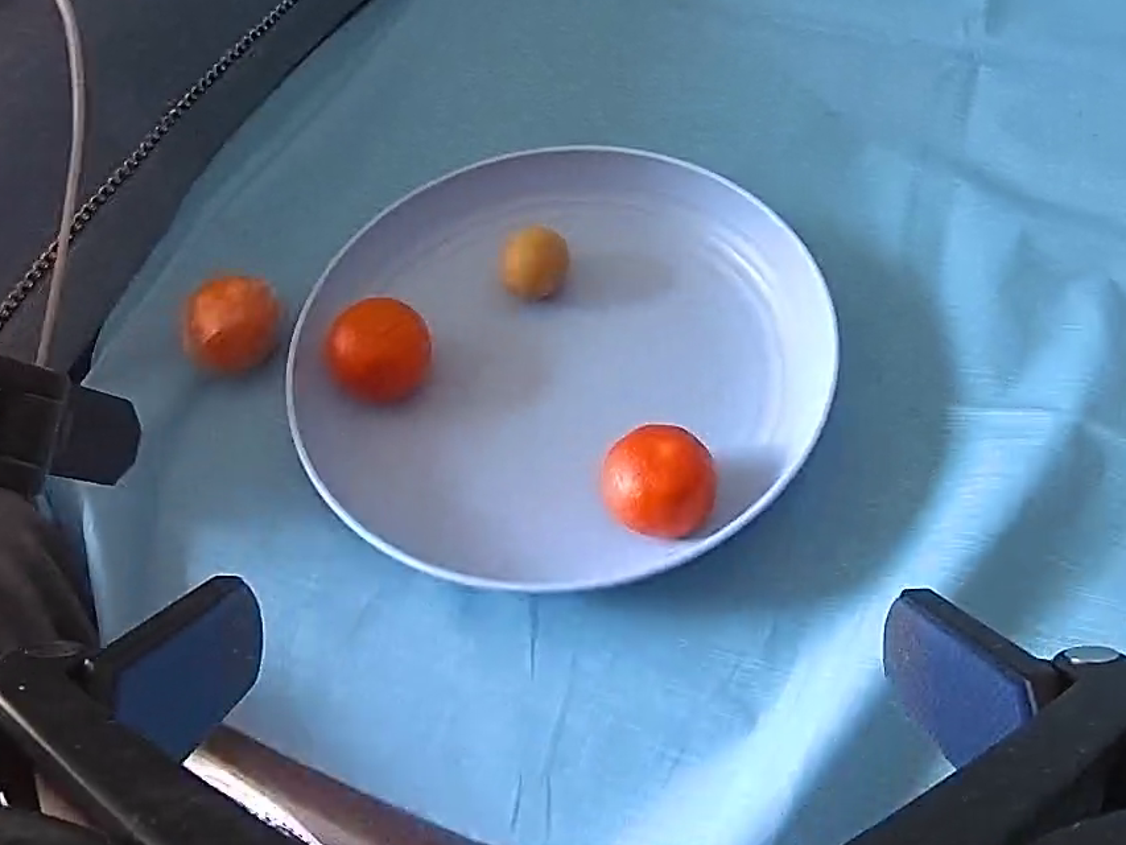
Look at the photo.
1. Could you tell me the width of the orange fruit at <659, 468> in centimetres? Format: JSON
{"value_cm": 4}
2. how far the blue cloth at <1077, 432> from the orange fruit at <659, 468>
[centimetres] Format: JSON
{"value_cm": 15}
